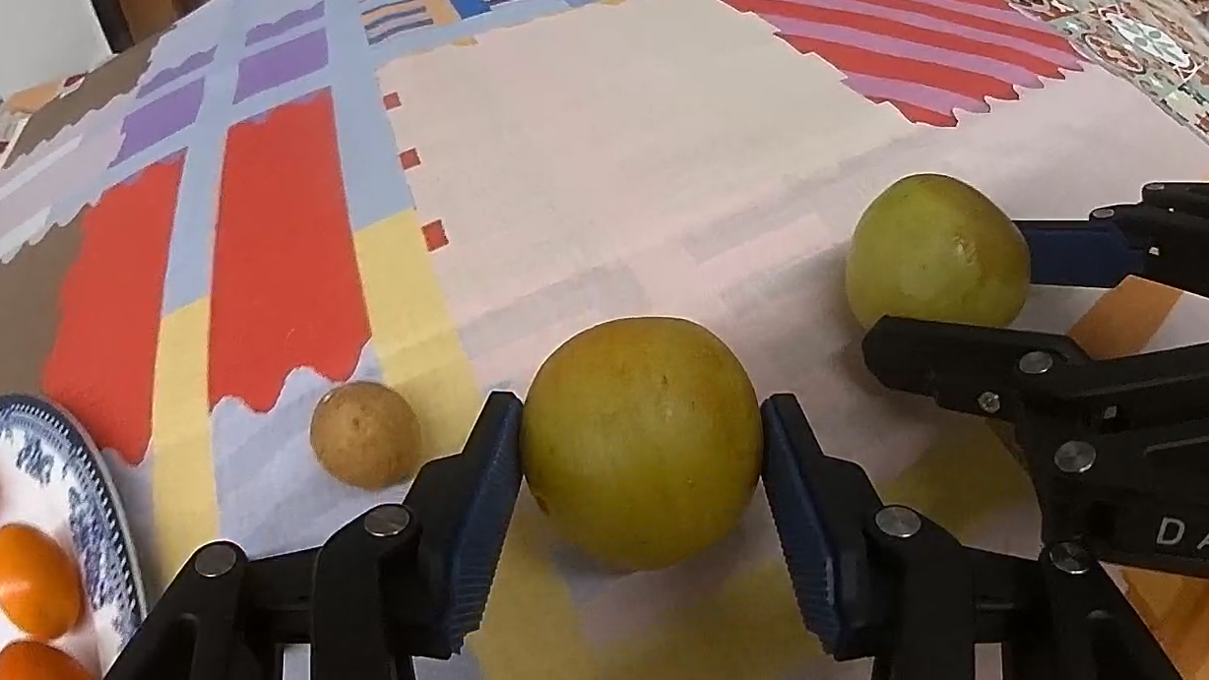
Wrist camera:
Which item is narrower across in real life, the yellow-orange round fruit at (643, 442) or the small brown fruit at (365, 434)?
the small brown fruit
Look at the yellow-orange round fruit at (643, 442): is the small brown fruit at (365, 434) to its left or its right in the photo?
left
